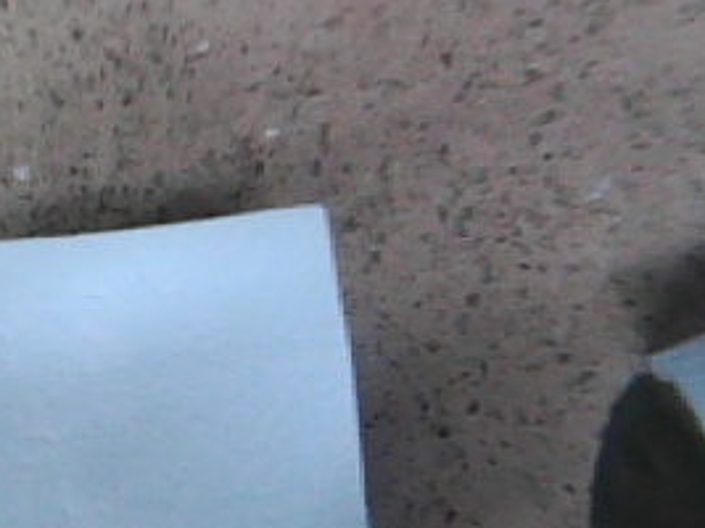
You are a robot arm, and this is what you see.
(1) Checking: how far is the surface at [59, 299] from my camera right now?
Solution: 0.168 m
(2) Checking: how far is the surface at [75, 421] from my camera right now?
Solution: 0.165 m
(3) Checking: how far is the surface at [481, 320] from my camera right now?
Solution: 0.238 m
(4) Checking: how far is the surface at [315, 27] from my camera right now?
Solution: 0.244 m
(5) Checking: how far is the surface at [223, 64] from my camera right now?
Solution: 0.240 m
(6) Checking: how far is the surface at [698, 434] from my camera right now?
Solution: 0.098 m
